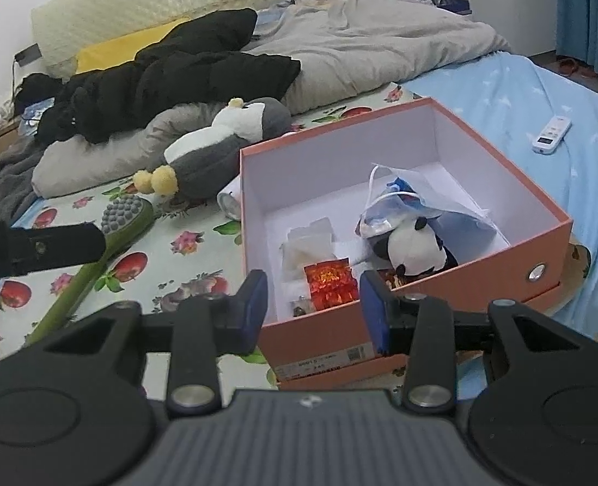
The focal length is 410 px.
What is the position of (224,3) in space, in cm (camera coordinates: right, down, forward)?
(-40.2, -122.2, 180.3)

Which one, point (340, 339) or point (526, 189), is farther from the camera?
point (526, 189)

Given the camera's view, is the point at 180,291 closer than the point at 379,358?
No

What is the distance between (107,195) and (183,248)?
31.8 centimetres

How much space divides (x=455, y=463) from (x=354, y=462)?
1.4 cm

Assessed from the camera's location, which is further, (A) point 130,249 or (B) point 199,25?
(B) point 199,25

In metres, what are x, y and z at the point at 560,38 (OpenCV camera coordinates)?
(1.618, -1.200, 1.870)

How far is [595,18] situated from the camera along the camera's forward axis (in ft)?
5.08

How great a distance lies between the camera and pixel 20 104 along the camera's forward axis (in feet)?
5.39

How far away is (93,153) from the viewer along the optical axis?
2.964 ft

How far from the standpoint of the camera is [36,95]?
1.66m

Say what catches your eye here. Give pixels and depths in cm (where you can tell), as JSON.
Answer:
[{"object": "open pink box", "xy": [497, 276], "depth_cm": 32.7}, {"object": "white remote", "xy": [551, 134], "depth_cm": 58.9}, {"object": "green long-handled brush", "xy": [98, 267]}, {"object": "small panda plush", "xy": [412, 253], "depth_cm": 39.3}]

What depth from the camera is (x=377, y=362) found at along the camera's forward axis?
0.37 m

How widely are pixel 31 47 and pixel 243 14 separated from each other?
1.58 meters

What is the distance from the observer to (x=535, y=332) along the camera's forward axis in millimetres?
84

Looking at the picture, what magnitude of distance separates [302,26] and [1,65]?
1.82 meters

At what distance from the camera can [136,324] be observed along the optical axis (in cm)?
9.2

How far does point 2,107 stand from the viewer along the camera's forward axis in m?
1.61
